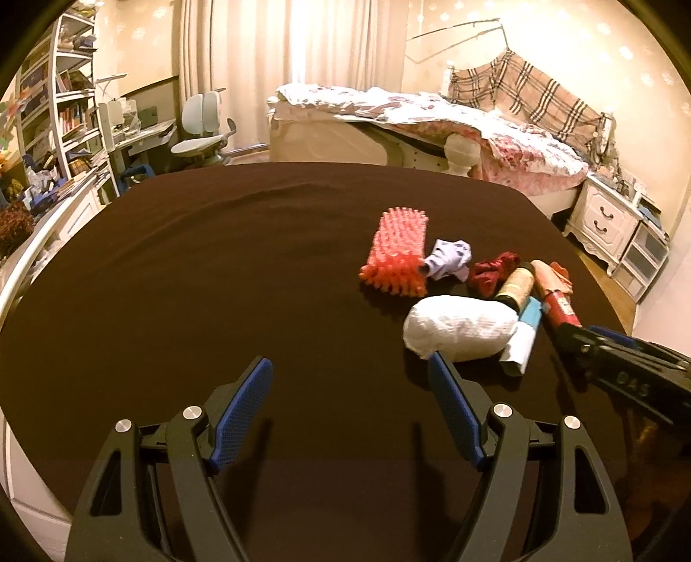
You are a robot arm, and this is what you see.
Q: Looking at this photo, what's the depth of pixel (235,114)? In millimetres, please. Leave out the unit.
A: 2002
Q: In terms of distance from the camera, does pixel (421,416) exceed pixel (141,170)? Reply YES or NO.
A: NO
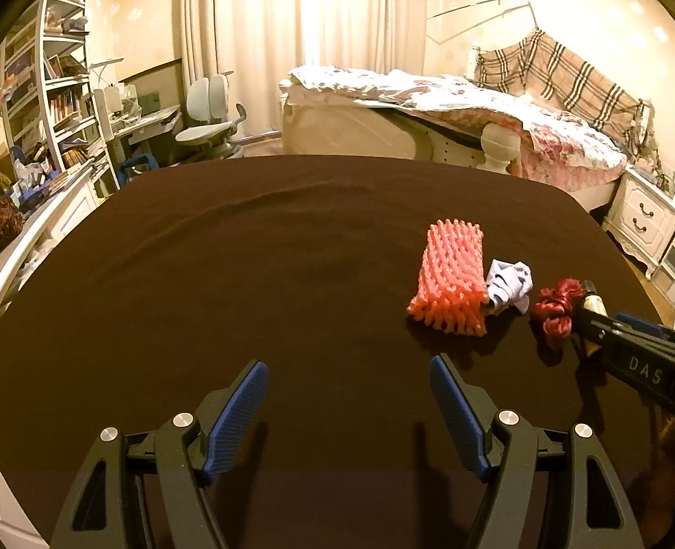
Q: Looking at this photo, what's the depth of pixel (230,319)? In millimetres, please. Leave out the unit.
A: 170
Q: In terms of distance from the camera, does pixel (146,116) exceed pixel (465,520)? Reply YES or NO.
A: YES
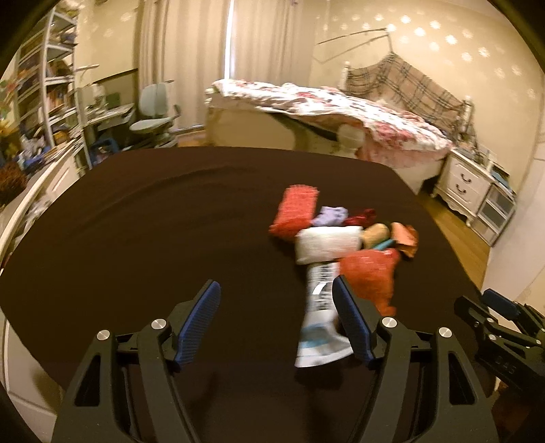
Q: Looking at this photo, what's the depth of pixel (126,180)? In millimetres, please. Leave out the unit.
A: 322
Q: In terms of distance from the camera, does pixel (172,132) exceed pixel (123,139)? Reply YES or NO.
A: YES
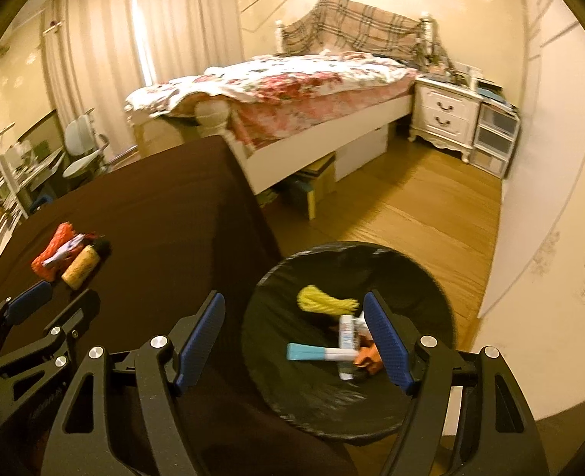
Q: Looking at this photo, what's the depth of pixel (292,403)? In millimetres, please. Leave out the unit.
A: 215
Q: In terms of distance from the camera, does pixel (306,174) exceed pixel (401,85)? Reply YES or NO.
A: NO
